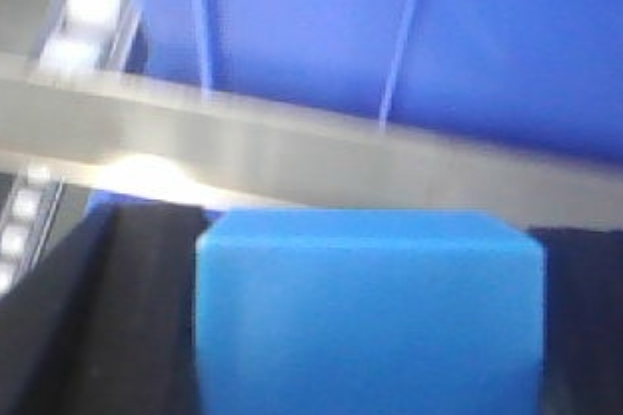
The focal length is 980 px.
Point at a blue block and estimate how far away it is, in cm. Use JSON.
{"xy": [364, 402], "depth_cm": 9.4}
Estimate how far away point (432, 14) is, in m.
0.300
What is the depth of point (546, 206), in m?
0.368
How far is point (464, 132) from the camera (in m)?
0.376
